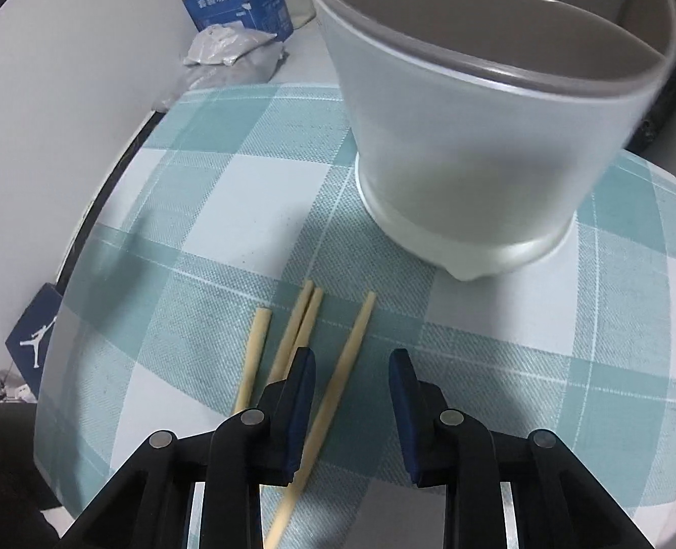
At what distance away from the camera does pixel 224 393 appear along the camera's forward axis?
0.127 meters

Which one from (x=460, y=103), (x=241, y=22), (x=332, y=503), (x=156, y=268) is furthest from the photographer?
(x=241, y=22)

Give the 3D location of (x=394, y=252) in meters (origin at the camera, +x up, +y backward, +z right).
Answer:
(0.010, -0.137, 0.025)

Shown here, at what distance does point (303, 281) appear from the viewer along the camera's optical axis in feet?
0.461

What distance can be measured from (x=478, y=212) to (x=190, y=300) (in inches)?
5.43

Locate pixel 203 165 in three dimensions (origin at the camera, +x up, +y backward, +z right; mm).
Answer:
(72, -183, -89)

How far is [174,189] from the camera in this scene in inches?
7.13

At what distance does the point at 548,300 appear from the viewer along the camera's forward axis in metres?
0.112

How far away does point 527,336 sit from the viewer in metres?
0.110

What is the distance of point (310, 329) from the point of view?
0.428 feet

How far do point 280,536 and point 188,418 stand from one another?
0.069m

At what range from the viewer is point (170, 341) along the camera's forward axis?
142 mm

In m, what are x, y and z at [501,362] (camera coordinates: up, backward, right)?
(-0.036, -0.109, 0.065)

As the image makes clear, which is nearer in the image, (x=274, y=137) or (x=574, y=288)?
(x=574, y=288)

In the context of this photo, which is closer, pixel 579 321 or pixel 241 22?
pixel 579 321

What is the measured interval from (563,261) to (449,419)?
3.90 inches

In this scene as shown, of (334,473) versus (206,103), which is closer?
(334,473)

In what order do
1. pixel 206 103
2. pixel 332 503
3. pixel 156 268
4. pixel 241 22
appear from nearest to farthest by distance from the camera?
1. pixel 332 503
2. pixel 156 268
3. pixel 206 103
4. pixel 241 22

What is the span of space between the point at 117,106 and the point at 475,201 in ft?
3.669

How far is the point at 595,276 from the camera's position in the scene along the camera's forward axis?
0.368ft

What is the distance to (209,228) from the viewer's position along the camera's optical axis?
0.163 m

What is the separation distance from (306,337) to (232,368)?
0.126 ft
